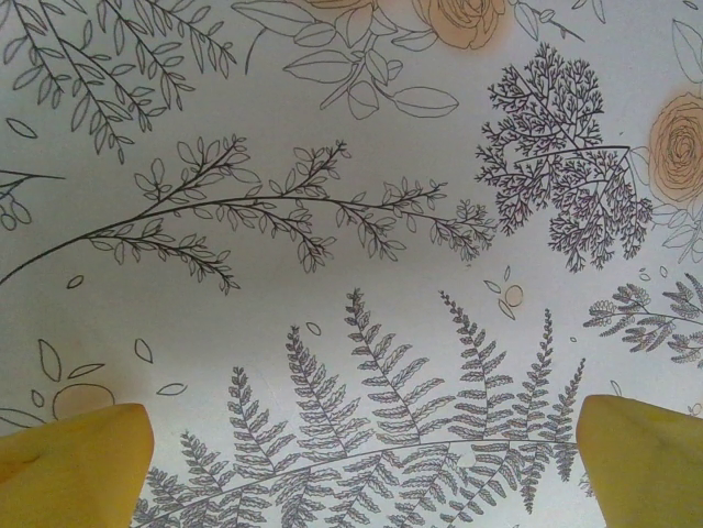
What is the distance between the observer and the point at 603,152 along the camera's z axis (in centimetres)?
14.5

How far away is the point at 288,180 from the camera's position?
110 millimetres

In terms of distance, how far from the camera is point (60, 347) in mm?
98

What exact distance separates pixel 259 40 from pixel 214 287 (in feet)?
0.201

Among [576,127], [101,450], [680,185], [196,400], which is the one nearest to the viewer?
[101,450]

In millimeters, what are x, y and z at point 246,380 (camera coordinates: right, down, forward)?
(-29, 31, 114)

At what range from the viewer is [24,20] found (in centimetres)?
8.7

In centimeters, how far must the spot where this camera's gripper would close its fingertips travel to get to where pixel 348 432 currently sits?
3.7

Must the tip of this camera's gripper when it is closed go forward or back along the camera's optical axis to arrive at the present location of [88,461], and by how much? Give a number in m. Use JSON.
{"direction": "back", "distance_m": 0.019}

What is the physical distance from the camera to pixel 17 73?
8.7 centimetres

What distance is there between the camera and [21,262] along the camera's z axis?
93 millimetres

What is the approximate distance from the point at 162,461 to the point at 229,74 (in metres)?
0.098

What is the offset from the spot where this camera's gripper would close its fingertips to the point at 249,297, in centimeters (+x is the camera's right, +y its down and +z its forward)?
(-2.9, -2.6, 1.7)

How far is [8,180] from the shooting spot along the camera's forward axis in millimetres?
90

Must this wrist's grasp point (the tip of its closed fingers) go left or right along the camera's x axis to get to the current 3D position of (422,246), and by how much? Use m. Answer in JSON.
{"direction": "right", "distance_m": 0.018}

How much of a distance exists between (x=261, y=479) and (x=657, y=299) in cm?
15.9

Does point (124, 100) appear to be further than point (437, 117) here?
No

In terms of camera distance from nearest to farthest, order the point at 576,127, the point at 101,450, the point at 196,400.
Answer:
the point at 101,450, the point at 196,400, the point at 576,127

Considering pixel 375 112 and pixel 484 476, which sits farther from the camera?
pixel 484 476

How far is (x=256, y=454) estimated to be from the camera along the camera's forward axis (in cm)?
11.8

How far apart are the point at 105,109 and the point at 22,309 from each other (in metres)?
0.048

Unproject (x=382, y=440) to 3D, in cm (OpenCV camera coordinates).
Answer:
(0.9, 5.4, 13.2)

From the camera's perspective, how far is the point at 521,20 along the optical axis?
0.126 metres

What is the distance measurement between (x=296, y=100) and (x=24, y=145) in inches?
2.37

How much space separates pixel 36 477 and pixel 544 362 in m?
0.144

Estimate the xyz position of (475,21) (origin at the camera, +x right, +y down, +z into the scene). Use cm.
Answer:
(3.4, -6.9, 12.1)

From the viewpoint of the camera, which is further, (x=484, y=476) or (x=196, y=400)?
(x=484, y=476)
